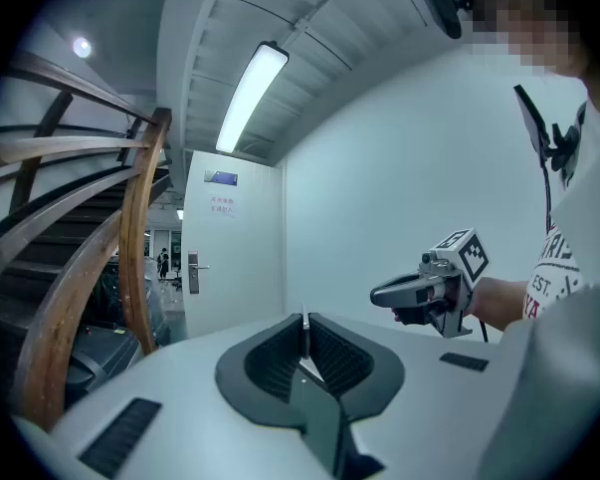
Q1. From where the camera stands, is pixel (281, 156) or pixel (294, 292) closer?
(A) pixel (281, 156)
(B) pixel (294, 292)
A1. (B) pixel (294, 292)

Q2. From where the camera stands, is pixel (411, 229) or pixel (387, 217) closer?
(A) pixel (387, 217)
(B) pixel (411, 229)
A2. (B) pixel (411, 229)

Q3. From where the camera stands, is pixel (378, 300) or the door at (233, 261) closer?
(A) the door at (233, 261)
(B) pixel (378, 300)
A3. (B) pixel (378, 300)

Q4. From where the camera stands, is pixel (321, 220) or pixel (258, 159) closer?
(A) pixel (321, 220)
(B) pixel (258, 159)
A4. (A) pixel (321, 220)

